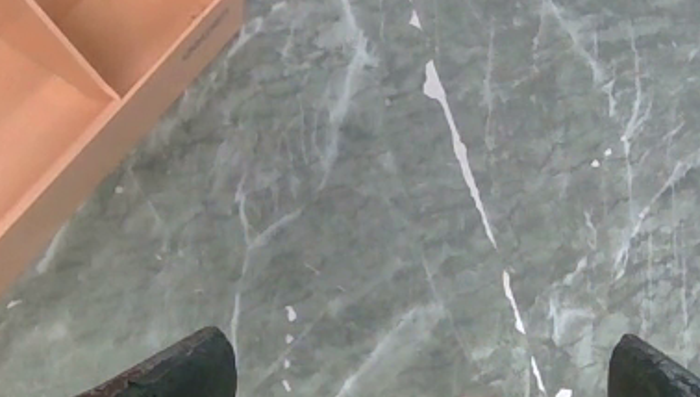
Prompt: From where this photo was taken, how far away is the spot at <443, 203>? Report lengths in cm. Answer in a sentence.
Response: The estimated depth of the spot at <443, 203> from the camera is 37.9 cm.

Prompt: Depth estimate for the spot at <597, 38>, please. Report lengths in cm. Answer in a sentence.
Response: The spot at <597, 38> appears at a camera distance of 43.1 cm.

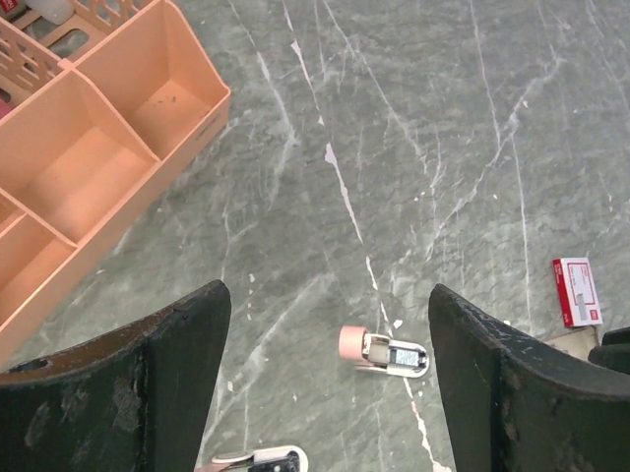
Prompt: From where this photo was taken, how far away is the spot at <466, 263>? Report lengths in cm. Answer in a sentence.
Response: The estimated depth of the spot at <466, 263> from the camera is 39.5 cm.

Prompt: Depth estimate for the spot at <76, 235>, please. Report lengths in cm. Answer in a sentence.
Response: The spot at <76, 235> appears at a camera distance of 29.8 cm.

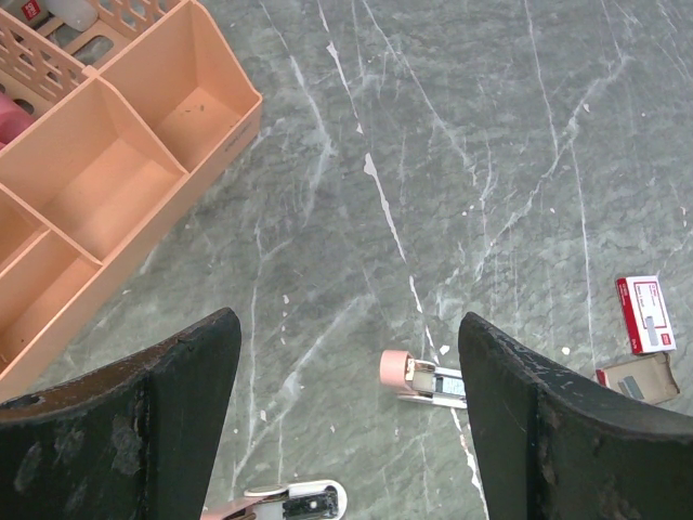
Prompt: From where this photo was taken, how far away is the spot at <402, 452>? Report lengths in cm. Answer in a sentence.
Response: The estimated depth of the spot at <402, 452> from the camera is 33.2 cm.

Prompt: Depth estimate for the spot at <574, 200>, please. Report lengths in cm. Answer in a sentence.
Response: The spot at <574, 200> appears at a camera distance of 44.0 cm.

